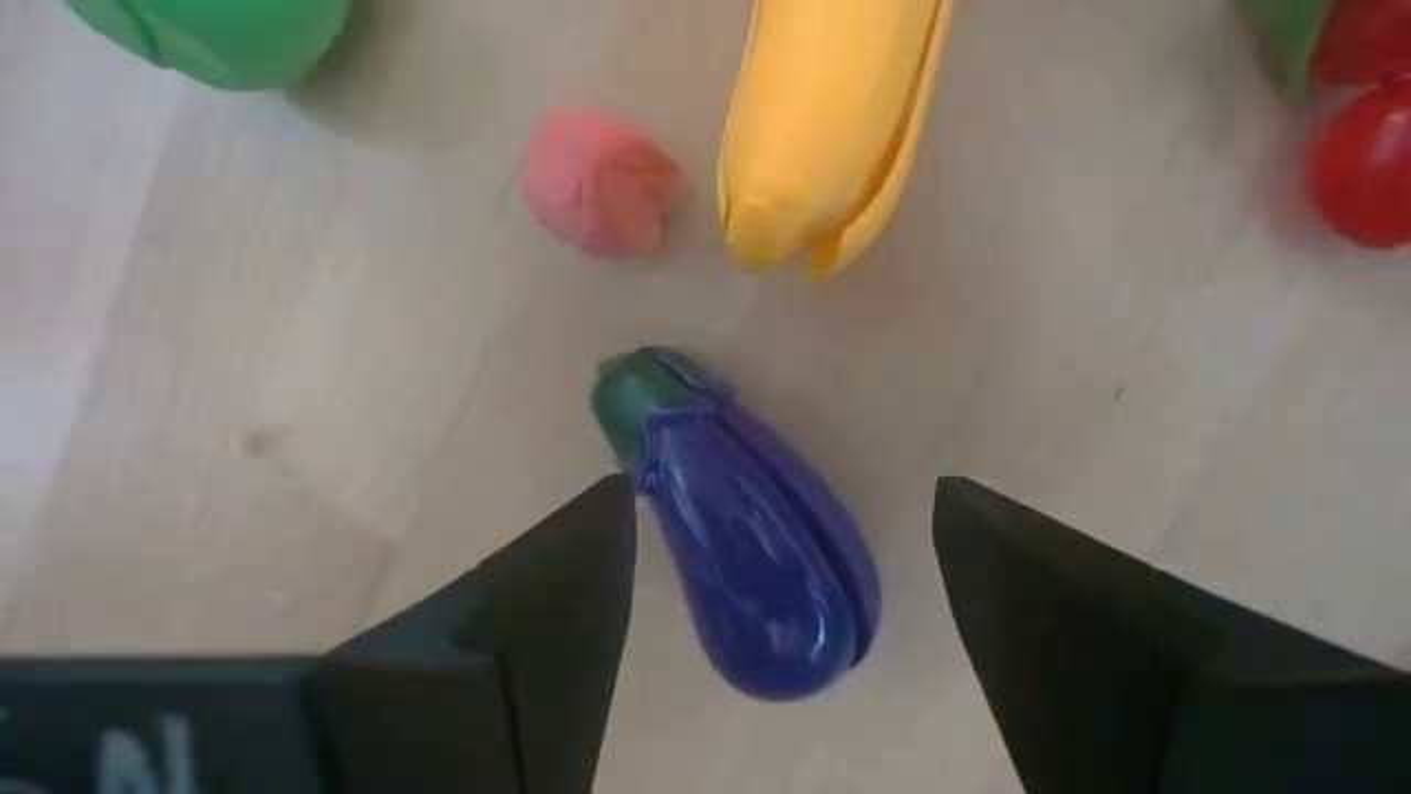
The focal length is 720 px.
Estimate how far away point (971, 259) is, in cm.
14.3
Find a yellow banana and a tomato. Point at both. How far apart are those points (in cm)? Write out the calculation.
Yellow banana: pixel (834, 80), depth ≈ 11.3 cm
Tomato: pixel (1359, 153), depth ≈ 11.4 cm
Difference across the image ≈ 8.6 cm
Depth difference = 11.4 - 11.3 = 0.1 cm
Straight-line distance = sqrt(difference across the image^2 + depth difference^2) = sqrt(8.6^2 + 0.1^2) = 8.6 cm
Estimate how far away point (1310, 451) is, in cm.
13.8
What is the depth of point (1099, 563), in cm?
7.4
